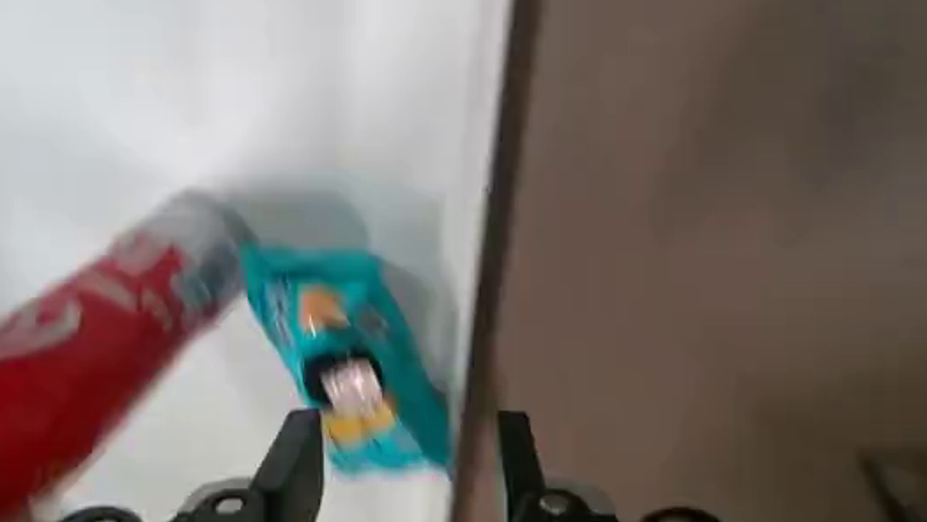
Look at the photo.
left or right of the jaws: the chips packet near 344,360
For the chips packet near 344,360, it's left.
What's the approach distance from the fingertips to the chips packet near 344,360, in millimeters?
Approx. 89 mm.
